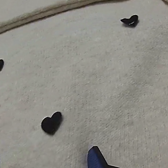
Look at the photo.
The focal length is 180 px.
more remote of the spot at (7, 15) and the cream knit sweater at (99, 85) ... The spot at (7, 15)
the spot at (25, 82)-the spot at (118, 112) closer to camera ... The spot at (118, 112)
true distance the cream knit sweater at (99, 85) to the spot at (118, 112) ... 0.029 m
farther from viewpoint the spot at (22, 104) vs the spot at (13, 56) ... The spot at (13, 56)
more distant of the spot at (103, 165) / the spot at (19, 49) ... The spot at (19, 49)
